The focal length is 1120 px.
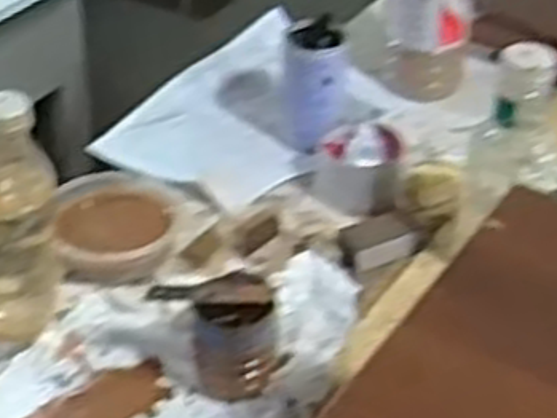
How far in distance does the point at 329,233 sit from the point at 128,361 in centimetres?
23.3

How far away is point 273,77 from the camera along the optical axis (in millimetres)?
1226

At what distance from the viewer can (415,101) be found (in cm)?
123.9

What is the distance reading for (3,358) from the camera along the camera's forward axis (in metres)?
0.90

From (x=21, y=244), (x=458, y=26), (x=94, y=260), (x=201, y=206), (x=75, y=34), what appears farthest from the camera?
(x=75, y=34)

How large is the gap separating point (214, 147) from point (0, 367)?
1.182 feet

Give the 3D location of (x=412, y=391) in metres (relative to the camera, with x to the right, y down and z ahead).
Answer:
(0.063, 0.086, 0.544)

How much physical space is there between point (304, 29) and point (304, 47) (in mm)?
40

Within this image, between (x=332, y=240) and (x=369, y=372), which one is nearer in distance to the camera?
(x=369, y=372)

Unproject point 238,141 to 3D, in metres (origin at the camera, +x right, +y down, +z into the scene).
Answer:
(-0.042, -0.071, 1.180)

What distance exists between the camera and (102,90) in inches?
92.38

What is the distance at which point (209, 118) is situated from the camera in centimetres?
119.2

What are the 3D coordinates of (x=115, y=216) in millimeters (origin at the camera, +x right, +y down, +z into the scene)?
(-151, 7, 1034)

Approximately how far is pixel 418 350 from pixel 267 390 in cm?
31.6

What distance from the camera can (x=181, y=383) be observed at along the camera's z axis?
0.88 meters

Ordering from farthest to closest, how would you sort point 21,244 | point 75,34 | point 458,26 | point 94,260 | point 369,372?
1. point 75,34
2. point 458,26
3. point 94,260
4. point 21,244
5. point 369,372

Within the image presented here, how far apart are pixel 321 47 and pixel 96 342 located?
392 millimetres

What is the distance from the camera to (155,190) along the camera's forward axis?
105.6 cm

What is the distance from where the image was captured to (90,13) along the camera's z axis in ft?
7.44

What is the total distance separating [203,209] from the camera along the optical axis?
1.06 meters

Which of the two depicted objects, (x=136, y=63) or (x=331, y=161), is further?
(x=136, y=63)

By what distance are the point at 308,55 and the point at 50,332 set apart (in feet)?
1.22
